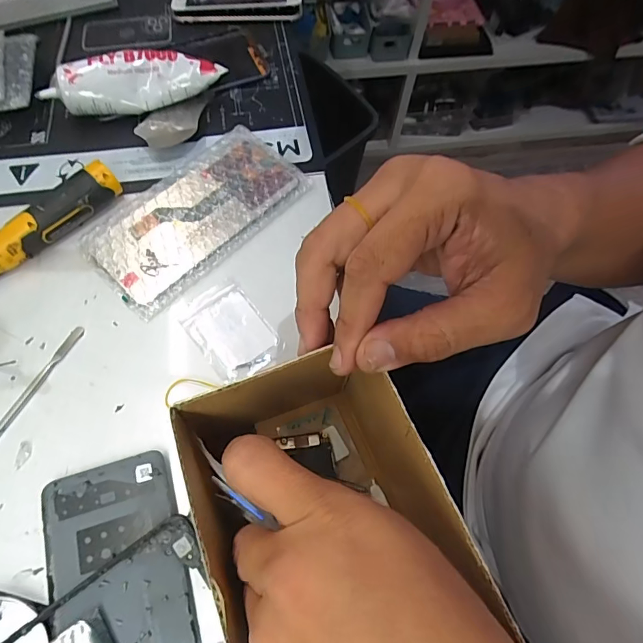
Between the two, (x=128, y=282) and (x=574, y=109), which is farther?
(x=574, y=109)

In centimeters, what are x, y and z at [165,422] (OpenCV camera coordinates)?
(-10.1, 6.5, 27.5)

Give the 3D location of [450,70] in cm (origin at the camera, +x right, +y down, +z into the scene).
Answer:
(37.3, -73.5, 129.8)

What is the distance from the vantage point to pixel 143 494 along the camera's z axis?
10.00 inches

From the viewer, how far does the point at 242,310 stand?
31.2 cm

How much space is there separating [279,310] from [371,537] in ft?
0.637

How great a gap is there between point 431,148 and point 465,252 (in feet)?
4.940

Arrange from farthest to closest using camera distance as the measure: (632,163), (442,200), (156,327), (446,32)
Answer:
(446,32) > (632,163) > (156,327) > (442,200)

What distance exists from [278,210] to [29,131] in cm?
24.5

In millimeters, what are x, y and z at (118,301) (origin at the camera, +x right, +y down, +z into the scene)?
(-149, -15, 309)

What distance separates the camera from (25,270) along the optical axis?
0.319 meters

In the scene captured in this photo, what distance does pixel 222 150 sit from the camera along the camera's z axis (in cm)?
36.6

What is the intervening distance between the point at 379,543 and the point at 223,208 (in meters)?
0.271

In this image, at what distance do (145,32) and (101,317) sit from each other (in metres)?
0.344

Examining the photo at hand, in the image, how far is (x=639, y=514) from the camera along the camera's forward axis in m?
0.244

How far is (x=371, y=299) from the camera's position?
0.185 meters

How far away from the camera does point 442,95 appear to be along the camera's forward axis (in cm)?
146.8

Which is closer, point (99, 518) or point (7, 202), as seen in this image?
point (99, 518)

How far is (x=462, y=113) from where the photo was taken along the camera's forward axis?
4.496ft

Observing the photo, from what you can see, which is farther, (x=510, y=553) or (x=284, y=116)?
(x=284, y=116)

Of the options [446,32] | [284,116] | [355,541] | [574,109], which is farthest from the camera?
[574,109]

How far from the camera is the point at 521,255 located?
0.617 ft

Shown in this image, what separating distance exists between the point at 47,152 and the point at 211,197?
0.163 meters
